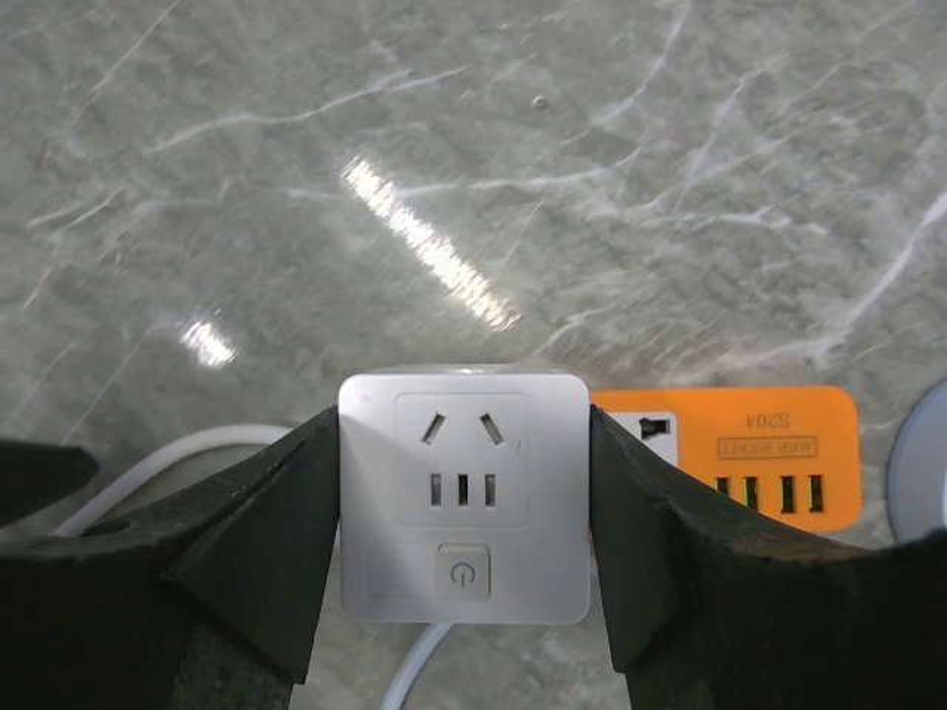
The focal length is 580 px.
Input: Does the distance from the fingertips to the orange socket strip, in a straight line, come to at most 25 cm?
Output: Yep
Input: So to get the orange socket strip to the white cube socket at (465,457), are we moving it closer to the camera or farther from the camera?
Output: Closer
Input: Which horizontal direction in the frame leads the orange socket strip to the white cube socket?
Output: Left
